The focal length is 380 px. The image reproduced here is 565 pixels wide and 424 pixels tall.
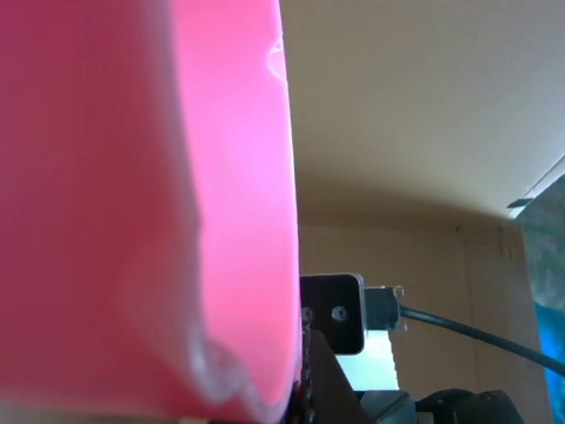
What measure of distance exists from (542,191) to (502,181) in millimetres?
95

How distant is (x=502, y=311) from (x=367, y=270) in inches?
12.07

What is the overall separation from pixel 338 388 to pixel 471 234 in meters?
0.936

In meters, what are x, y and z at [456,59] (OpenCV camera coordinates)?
(0.227, -0.199, 0.485)

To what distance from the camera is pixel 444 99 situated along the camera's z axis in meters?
0.550

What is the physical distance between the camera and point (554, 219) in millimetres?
2252

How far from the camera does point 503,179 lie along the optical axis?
714mm

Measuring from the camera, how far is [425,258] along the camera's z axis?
901 millimetres

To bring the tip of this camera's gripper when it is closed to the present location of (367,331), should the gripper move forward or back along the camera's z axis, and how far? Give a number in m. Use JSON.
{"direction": "forward", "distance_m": 0.109}

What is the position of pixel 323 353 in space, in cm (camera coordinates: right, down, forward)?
(0.8, 2.9, 7.7)

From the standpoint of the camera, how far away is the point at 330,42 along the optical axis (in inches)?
19.20

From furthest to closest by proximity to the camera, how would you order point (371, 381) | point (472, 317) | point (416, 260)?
1. point (416, 260)
2. point (472, 317)
3. point (371, 381)

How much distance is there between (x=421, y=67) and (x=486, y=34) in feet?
0.275

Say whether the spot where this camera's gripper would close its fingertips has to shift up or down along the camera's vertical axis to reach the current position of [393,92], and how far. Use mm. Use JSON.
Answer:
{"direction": "up", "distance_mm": 209}

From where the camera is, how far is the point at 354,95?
22.21 inches

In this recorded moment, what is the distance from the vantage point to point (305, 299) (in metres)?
0.206

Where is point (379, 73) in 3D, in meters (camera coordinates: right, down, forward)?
(0.135, -0.192, 0.522)

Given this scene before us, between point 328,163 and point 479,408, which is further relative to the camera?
point 328,163

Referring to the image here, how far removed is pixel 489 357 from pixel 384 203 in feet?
1.302

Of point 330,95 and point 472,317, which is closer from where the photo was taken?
point 330,95

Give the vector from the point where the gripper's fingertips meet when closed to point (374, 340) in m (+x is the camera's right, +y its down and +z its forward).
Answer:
(0.047, 0.035, 0.108)

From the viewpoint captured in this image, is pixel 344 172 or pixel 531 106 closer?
pixel 531 106

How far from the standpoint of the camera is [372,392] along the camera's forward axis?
16.2 cm

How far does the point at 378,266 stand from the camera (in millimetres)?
925

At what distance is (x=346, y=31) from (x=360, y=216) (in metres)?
0.516

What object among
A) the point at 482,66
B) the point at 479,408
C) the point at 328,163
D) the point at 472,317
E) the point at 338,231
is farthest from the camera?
the point at 338,231

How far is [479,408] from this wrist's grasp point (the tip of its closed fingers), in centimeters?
19.4
